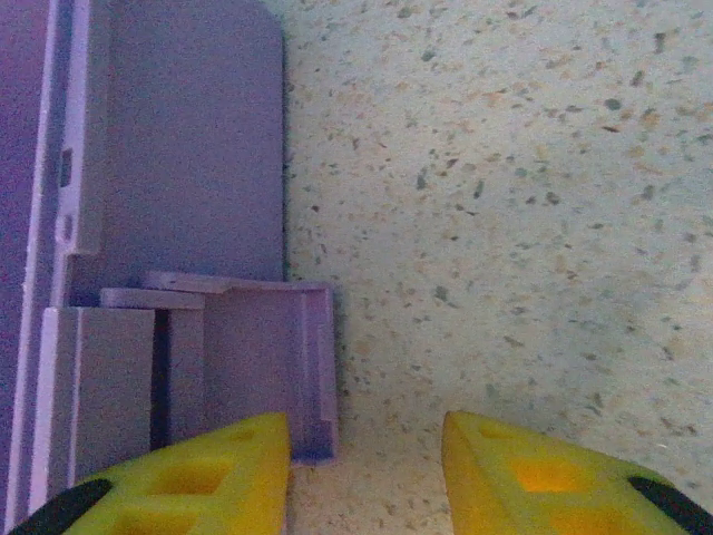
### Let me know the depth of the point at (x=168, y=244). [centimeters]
Approx. 9.5 cm

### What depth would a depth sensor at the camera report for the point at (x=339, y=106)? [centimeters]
Approx. 13.5 cm

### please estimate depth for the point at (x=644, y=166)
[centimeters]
Approx. 9.3 cm

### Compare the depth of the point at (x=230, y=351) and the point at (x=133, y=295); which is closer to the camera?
The point at (x=133, y=295)

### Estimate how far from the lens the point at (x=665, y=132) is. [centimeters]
Approx. 9.2 cm

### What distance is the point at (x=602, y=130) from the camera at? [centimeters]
Approx. 9.8 cm

